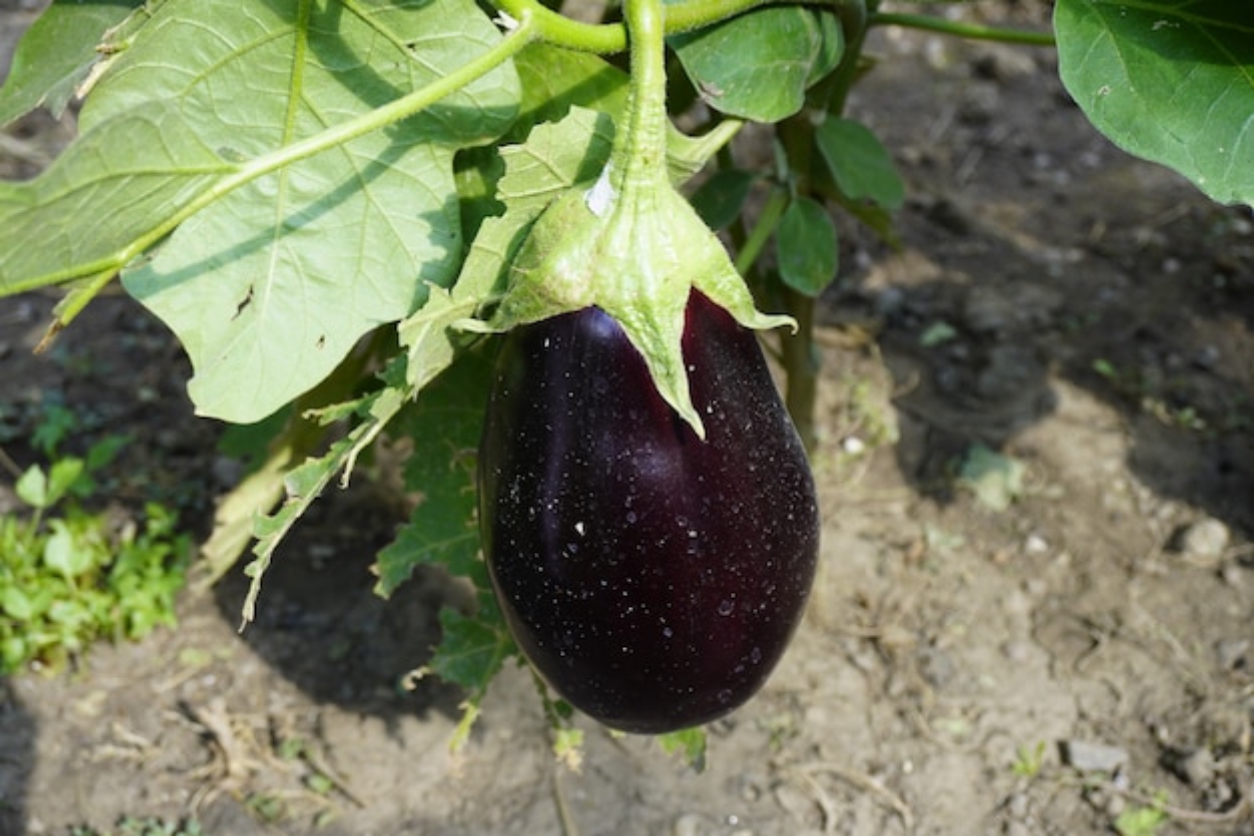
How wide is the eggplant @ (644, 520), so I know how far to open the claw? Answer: Looks like 4 inches.
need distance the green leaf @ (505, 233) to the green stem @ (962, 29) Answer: Just about 9 inches.
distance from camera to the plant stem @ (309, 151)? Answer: 24 inches or so.
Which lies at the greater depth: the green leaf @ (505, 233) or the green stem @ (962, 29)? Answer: That's the green stem.
